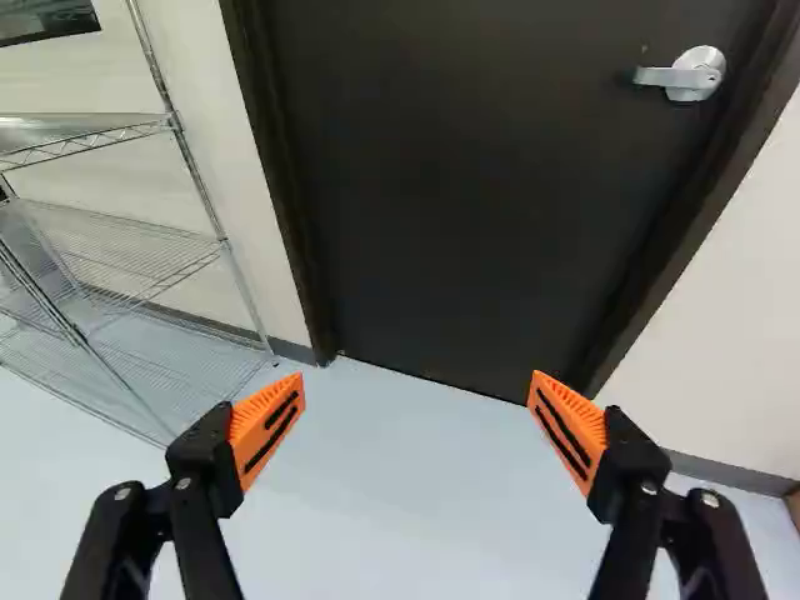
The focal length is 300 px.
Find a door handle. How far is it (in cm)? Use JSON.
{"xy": [685, 76], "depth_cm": 44.5}
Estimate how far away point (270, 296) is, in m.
1.087
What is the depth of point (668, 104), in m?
0.518
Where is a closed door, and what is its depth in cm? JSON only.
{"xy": [475, 213], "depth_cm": 74.2}
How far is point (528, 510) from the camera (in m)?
0.908
